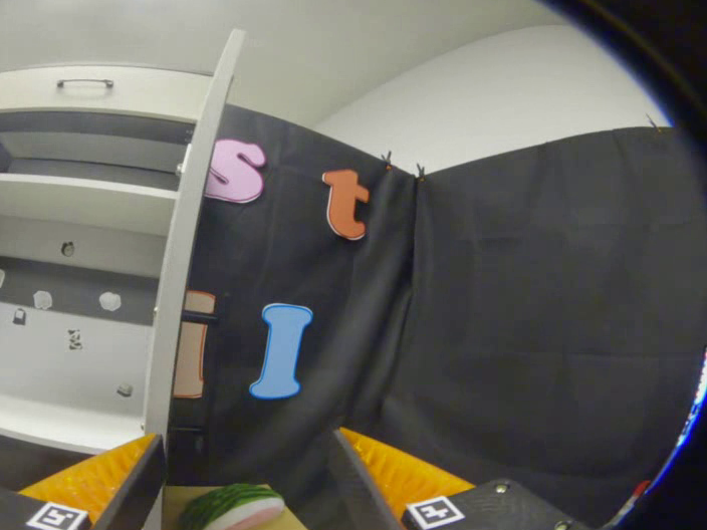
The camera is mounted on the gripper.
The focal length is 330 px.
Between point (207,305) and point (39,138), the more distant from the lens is point (207,305).
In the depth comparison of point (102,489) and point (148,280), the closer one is point (102,489).
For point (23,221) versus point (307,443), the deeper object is point (307,443).
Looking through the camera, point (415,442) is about 82.6 cm away.
